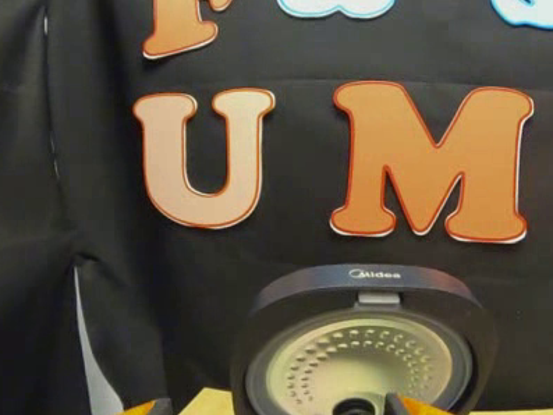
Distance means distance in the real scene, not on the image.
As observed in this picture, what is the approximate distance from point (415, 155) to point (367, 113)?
12.4 cm

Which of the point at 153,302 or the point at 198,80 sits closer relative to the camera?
the point at 198,80

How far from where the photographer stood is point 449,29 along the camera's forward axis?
74.4 centimetres

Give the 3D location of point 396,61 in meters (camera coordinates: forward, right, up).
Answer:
(0.776, 0.225, 0.311)

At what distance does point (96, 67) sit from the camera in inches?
38.57

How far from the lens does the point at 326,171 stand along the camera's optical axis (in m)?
0.827

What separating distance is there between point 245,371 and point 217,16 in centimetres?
80.8

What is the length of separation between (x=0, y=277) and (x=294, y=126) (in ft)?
2.290

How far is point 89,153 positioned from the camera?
39.32 inches

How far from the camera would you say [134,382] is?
1.068 m

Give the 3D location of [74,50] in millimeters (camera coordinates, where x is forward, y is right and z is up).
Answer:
(969, -501, 447)

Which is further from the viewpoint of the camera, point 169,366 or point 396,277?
point 169,366

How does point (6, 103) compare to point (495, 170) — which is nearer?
point (495, 170)

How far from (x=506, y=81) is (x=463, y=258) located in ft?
1.266

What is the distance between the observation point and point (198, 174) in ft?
2.989

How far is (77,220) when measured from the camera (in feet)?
3.334

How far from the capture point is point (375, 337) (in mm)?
349

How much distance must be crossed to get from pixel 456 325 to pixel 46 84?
3.539 ft

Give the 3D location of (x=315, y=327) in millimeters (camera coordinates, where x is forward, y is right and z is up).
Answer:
(343, 31, -109)

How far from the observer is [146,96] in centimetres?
92.4

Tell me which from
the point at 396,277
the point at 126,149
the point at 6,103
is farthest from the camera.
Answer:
the point at 126,149

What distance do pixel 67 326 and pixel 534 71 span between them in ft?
4.007

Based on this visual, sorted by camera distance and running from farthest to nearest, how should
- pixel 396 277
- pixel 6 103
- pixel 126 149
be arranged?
pixel 126 149 > pixel 6 103 > pixel 396 277
